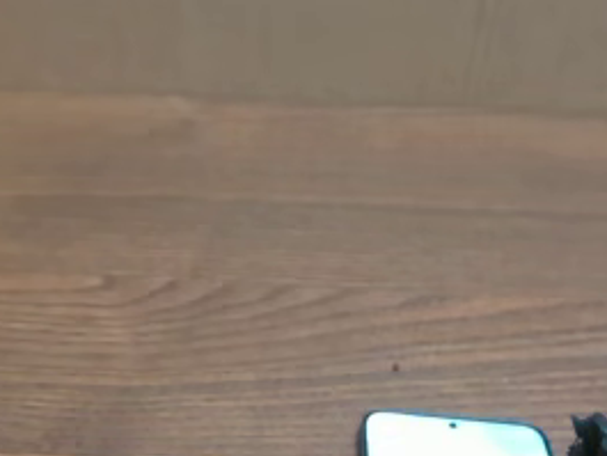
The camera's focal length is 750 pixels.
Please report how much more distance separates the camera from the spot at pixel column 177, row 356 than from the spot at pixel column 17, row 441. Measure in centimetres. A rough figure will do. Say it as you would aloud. five centimetres
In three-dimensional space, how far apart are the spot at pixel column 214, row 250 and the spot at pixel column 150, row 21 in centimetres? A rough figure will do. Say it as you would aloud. twenty-four centimetres
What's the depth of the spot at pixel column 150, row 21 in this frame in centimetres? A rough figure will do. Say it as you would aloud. fifty-eight centimetres
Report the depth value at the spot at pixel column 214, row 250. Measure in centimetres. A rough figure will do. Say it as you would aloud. forty-three centimetres
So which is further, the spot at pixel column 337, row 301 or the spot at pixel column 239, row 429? the spot at pixel column 337, row 301
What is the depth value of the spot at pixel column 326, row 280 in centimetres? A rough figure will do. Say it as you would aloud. forty-one centimetres
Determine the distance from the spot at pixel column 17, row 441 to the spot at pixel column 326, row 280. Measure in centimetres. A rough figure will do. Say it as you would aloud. eighteen centimetres
